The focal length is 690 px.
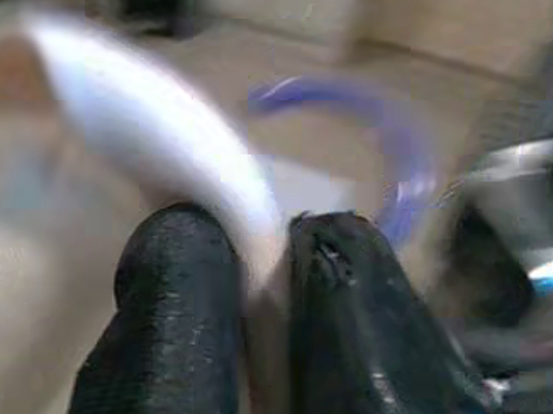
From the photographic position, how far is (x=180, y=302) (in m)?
0.07

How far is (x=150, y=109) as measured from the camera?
0.09m

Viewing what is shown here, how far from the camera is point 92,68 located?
87 mm

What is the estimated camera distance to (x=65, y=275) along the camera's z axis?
0.329 ft

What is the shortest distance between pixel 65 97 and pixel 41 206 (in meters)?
0.02

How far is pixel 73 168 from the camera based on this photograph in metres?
0.10

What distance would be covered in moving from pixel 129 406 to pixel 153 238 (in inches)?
0.99

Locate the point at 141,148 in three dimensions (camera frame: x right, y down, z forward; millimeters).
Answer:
(-18, -8, 88)

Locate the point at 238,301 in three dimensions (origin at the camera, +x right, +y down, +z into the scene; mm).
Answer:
(-4, 11, 78)

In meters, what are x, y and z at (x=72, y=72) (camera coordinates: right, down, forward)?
(-0.027, -0.018, 0.088)

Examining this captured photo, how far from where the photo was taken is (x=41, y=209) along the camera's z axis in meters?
0.10

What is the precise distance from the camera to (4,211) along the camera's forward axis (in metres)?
0.10

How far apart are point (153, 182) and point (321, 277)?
27 mm

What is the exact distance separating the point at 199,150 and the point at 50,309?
37 mm

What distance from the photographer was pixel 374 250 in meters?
0.08

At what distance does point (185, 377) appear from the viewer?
2.40 inches
